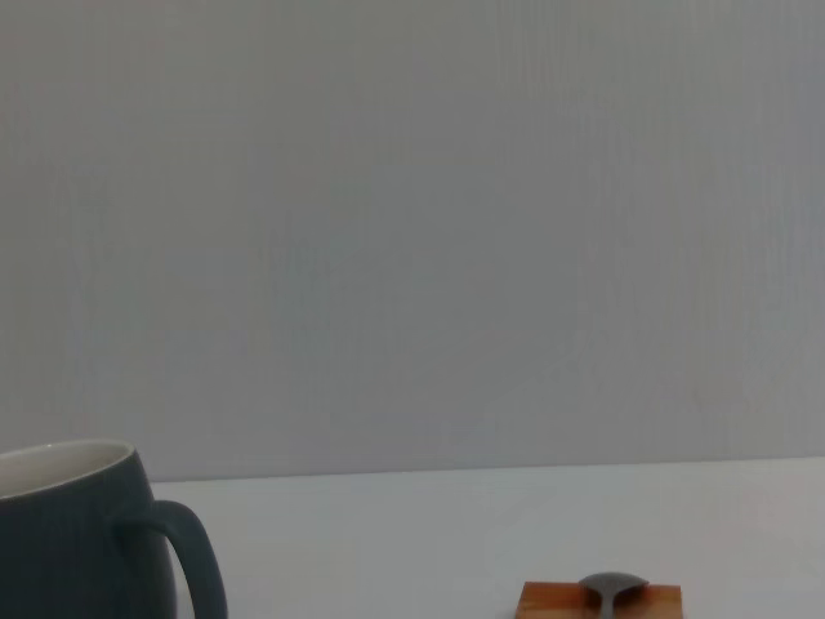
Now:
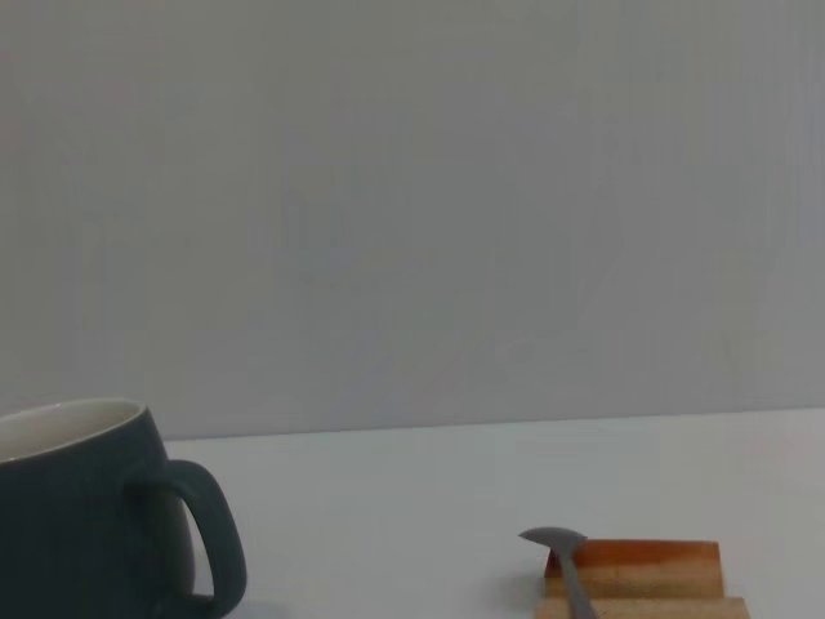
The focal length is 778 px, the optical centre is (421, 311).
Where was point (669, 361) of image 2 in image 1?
[642, 409]
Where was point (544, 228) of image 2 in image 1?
[522, 280]
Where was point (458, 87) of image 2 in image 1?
[441, 145]
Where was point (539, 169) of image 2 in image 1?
[517, 223]
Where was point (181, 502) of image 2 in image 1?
[165, 541]
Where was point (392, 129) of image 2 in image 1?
[378, 183]
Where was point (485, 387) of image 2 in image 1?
[464, 432]
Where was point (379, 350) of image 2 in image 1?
[362, 394]
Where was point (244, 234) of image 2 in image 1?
[233, 280]
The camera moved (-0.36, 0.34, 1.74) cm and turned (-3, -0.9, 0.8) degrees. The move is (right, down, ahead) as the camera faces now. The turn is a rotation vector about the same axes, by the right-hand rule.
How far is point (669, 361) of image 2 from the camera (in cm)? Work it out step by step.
Same point in image 1: (642, 409)
Lens distortion: small
With the camera's turn undone = (642, 409) rotated by (3, 0.9, -0.8) degrees = (655, 365)
Disparity in x = 655 - 669 = -14 px
Pixels from centre = 655 - 421 = 234 px
Depth = (focal length * move right - pixels from centre * move ahead) / disparity = (778 * (-0.36) - 234 * 1.74) / (-14) = (-280.08 - 407.16) / (-14) = -687.24 / (-14) = 49.1 cm
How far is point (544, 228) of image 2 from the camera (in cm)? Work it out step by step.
Same point in image 1: (522, 280)
Lens distortion: small
With the camera's turn undone = (522, 280) rotated by (3, 0.9, -0.8) degrees = (534, 237)
Disparity in x = 534 - 544 = -10 px
Pixels from centre = 534 - 421 = 113 px
Depth = (focal length * move right - pixels from centre * move ahead) / disparity = (778 * (-0.36) - 113 * 1.74) / (-10) = (-280.08 - 196.62) / (-10) = -476.7 / (-10) = 47.7 cm
